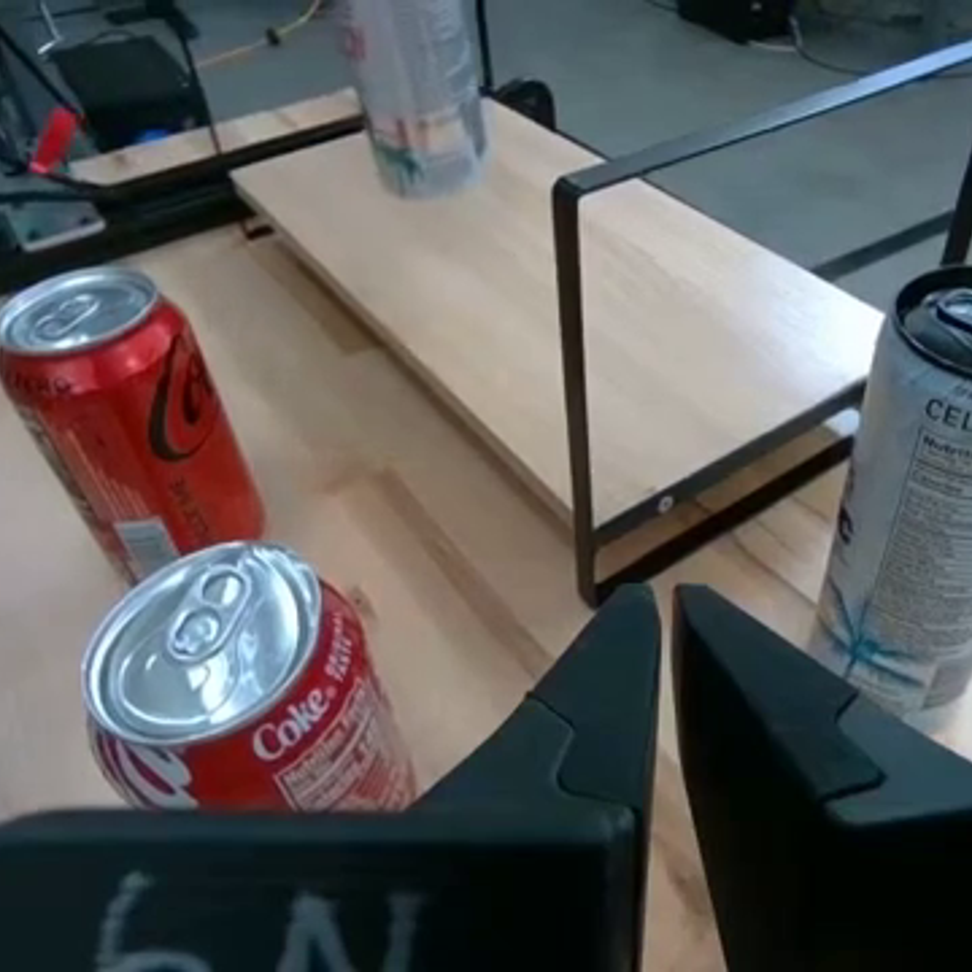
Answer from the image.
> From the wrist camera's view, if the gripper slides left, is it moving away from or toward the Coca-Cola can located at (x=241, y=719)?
Toward
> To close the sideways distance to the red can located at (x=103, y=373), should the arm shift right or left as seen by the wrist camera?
Left
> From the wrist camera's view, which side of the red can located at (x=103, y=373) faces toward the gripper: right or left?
Right
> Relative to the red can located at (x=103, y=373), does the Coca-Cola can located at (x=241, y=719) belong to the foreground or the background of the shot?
The foreground
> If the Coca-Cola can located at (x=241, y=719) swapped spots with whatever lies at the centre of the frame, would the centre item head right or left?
Left
